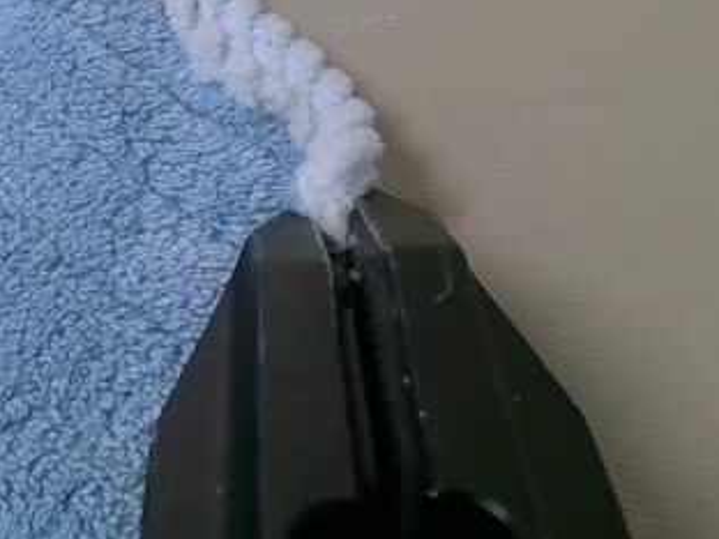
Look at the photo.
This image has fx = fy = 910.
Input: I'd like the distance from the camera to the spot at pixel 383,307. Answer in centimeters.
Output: around 7.4 cm
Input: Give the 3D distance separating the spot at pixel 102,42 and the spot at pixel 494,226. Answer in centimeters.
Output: around 5.3 cm
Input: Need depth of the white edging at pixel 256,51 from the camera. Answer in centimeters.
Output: around 10.5 cm
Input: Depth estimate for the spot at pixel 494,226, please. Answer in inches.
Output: around 4.3 in
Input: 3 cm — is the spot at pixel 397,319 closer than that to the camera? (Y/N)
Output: N
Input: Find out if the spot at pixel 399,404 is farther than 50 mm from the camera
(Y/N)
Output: Y
